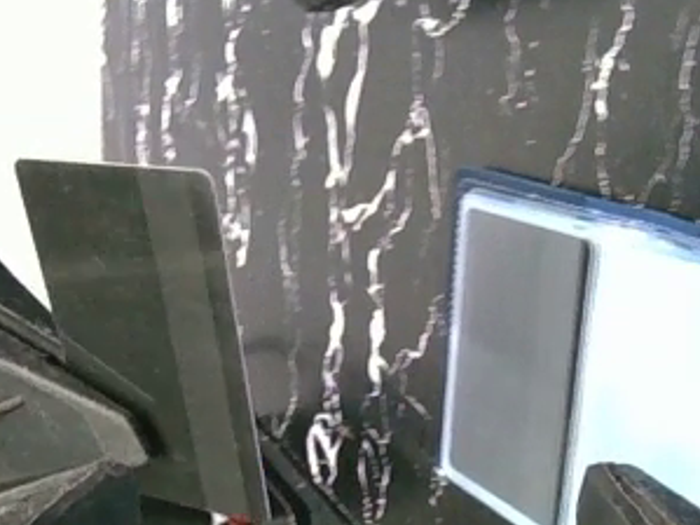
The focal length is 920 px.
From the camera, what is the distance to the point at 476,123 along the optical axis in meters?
0.290

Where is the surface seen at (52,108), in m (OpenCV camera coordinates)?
(-0.215, -0.110, 0.701)

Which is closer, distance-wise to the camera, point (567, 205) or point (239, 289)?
point (567, 205)

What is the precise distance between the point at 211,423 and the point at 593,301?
3.96 inches

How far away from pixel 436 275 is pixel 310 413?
0.418 feet

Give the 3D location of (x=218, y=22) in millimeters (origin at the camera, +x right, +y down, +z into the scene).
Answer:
(-64, -117, 474)

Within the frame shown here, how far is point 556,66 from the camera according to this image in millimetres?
256

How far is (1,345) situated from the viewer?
0.747 feet

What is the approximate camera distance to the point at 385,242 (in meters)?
0.344

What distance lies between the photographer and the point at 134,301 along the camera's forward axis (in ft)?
0.683

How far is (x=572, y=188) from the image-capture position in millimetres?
252

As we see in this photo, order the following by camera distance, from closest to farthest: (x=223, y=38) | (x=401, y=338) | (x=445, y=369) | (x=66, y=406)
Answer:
(x=66, y=406) < (x=445, y=369) < (x=401, y=338) < (x=223, y=38)

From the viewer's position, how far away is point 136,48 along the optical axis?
23.83 inches

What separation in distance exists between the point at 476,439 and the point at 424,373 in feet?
0.159

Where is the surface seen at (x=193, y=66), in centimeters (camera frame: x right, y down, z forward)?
(-8.3, -10.3, 51.5)

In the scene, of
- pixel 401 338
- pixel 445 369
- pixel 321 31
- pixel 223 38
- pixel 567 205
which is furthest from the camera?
pixel 223 38

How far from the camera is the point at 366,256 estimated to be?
0.358 metres

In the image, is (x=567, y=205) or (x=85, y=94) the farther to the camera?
(x=85, y=94)

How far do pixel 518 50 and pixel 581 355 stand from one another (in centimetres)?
9.1

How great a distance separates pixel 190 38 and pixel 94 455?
33.0 centimetres

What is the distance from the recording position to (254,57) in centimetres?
43.9

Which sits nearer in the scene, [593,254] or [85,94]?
[593,254]
